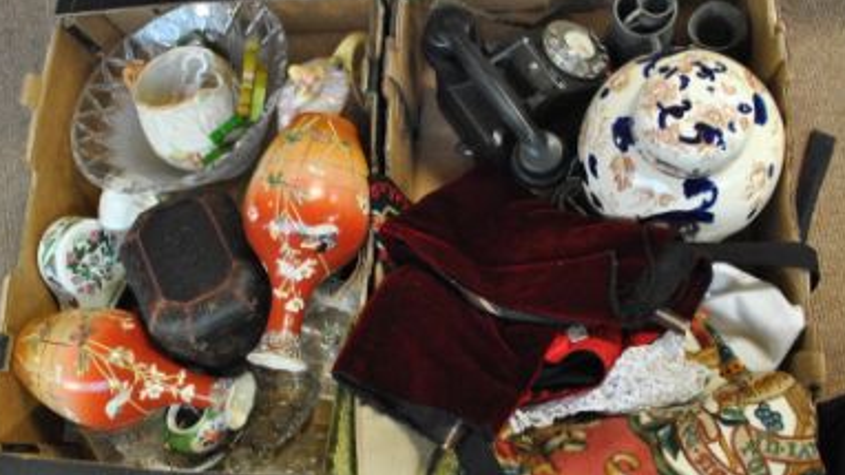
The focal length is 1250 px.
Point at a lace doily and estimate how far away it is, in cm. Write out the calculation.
Position in the image: (629, 385)
Edge pixels: (512, 425), (697, 363)
Span in the image = sqrt((697 - 512)^2 + (425 - 363)^2) = 195 px
Physical span: about 19.2 cm
Distance from the camera = focal length * physical span / span in the image = 1250 * 19.2 / 195 = 123.1 cm
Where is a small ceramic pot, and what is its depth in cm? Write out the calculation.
Position in the image: (682, 144)
Edge pixels: (580, 135), (784, 151)
Span in the image = sqrt((784 - 580)^2 + (151 - 135)^2) = 205 px
Physical span: about 19.7 cm
Distance from the camera = focal length * physical span / span in the image = 1250 * 19.7 / 205 = 120.1 cm
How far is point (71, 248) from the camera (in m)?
1.43
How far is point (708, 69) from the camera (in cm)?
119.3
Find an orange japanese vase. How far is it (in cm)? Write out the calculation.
Position in the image: (304, 222)
Edge pixels: (275, 367), (326, 113)
Span in the image = sqrt((326 - 275)^2 + (367 - 113)^2) = 259 px
Physical span: about 27.2 cm
Distance from the camera = focal length * physical span / span in the image = 1250 * 27.2 / 259 = 131.3 cm
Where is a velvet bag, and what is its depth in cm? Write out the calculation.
Position in the image: (503, 297)
Edge pixels: (335, 367), (671, 235)
Span in the image = sqrt((671 - 335)^2 + (367 - 235)^2) = 361 px
Physical span: about 35.5 cm
Distance from the camera = focal length * physical span / span in the image = 1250 * 35.5 / 361 = 122.9 cm
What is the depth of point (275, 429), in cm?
140.3
